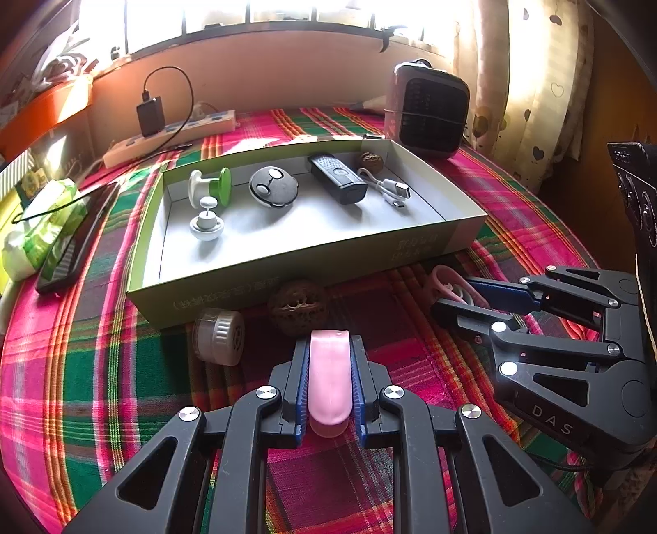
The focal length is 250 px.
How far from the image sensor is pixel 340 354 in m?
0.106

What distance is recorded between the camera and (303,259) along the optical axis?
0.414ft

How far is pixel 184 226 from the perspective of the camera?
181 millimetres

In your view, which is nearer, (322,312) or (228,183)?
(322,312)

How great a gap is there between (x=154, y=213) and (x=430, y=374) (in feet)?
0.703

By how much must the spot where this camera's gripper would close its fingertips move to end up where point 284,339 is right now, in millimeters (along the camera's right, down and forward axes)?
(-23, -3, 2)

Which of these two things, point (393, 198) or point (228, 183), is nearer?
point (228, 183)

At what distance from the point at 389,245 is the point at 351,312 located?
45mm

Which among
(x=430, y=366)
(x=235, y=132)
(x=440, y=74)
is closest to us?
(x=430, y=366)

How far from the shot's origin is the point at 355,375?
9.1cm

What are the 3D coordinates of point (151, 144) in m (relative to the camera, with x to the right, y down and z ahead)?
(-0.295, -0.224, 0.300)

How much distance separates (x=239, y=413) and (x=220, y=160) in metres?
0.211

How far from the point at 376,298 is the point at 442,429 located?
97mm

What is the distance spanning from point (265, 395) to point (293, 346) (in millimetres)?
54

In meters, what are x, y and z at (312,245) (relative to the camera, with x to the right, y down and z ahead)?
(-0.008, -0.016, 0.122)

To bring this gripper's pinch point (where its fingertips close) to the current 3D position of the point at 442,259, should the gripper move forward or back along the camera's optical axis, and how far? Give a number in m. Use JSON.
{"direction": "forward", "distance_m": 0.050}

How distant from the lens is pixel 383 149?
0.252 meters

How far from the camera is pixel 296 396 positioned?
0.254ft

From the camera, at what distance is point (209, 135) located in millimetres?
333

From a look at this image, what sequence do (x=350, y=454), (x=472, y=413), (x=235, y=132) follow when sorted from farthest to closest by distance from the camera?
(x=235, y=132), (x=350, y=454), (x=472, y=413)

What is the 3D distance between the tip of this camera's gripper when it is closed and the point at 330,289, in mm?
37

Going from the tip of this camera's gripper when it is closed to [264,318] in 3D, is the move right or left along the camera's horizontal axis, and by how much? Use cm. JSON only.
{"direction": "left", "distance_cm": 3.6}

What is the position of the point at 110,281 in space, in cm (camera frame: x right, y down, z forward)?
(-17.1, 0.2, 14.3)

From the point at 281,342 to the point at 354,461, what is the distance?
0.072 metres

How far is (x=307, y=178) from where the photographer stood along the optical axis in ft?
0.772

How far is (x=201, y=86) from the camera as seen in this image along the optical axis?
368 mm

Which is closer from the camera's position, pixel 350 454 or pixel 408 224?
pixel 350 454
